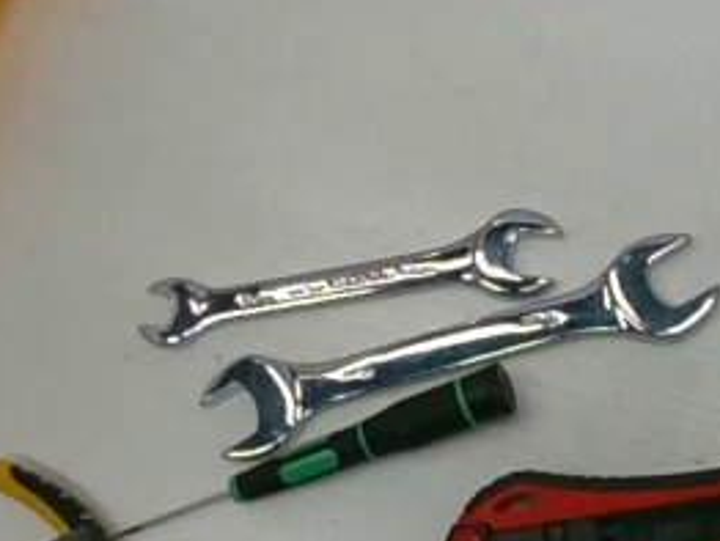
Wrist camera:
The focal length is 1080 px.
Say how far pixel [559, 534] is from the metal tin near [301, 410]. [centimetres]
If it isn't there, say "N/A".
N/A
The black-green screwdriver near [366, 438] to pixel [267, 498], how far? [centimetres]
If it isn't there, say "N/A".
4.3
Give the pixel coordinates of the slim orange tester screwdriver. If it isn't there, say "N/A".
N/A
